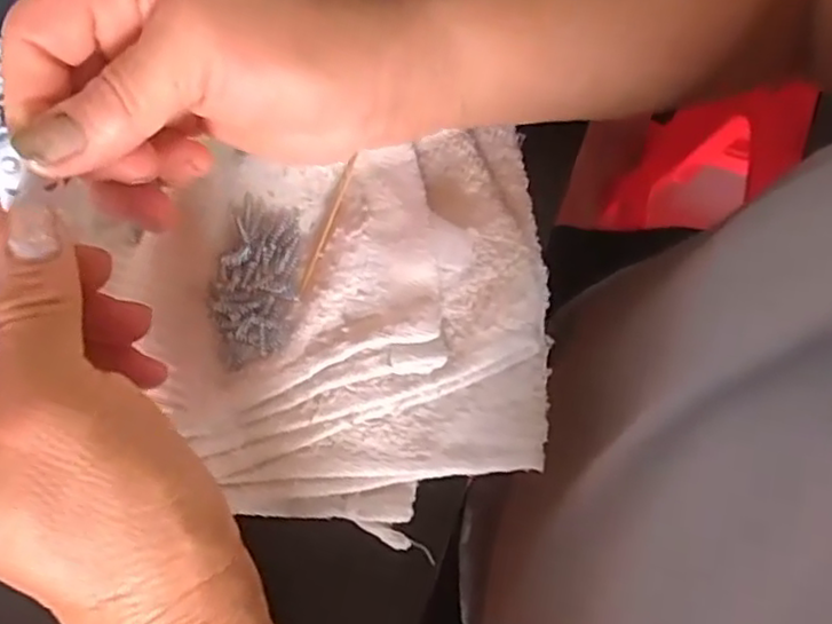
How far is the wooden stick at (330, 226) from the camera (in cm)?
29.1
